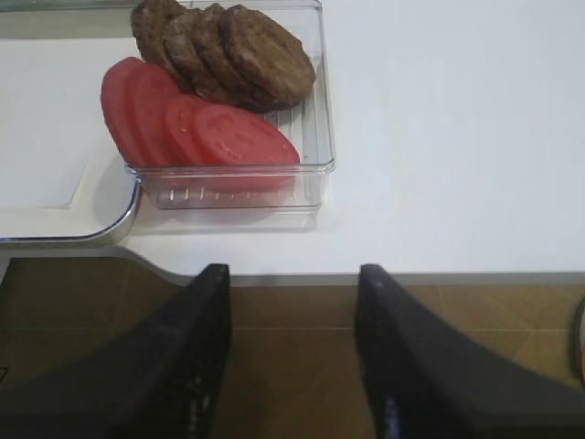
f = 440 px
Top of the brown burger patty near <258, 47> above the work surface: 0.067 m
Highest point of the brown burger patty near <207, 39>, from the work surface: 0.065 m
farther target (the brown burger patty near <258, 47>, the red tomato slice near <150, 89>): The brown burger patty
